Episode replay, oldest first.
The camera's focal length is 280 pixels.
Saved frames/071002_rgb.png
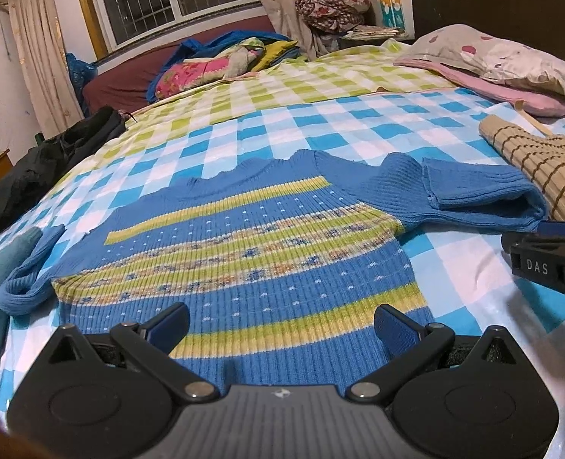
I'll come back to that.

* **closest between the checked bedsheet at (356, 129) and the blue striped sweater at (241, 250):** blue striped sweater
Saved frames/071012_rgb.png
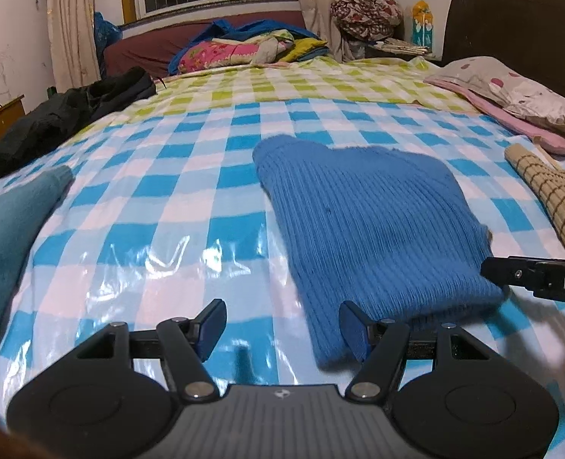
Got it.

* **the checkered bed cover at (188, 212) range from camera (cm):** 27.5
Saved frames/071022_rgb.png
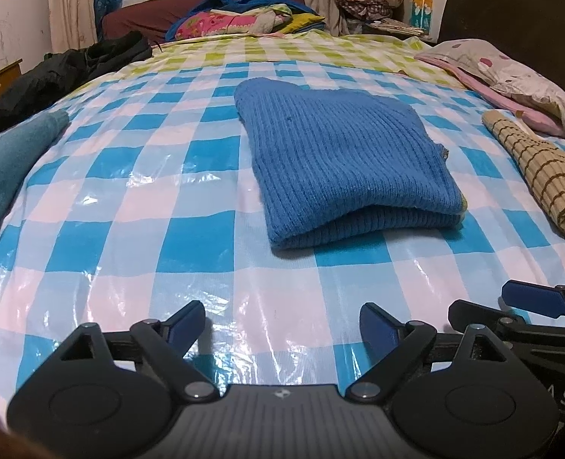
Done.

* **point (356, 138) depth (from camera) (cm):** 21.2
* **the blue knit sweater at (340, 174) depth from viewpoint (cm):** 18.7
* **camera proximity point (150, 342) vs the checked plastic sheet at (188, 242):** point (150, 342)
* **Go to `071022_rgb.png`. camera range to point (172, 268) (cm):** 18.3
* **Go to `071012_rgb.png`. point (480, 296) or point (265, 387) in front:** point (265, 387)
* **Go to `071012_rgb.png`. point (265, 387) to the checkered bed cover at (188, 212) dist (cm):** 24.0
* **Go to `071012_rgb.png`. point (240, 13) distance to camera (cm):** 154.7
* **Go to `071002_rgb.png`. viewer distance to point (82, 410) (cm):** 4.0
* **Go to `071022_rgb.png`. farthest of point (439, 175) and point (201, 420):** point (439, 175)
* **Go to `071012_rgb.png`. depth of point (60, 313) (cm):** 17.5
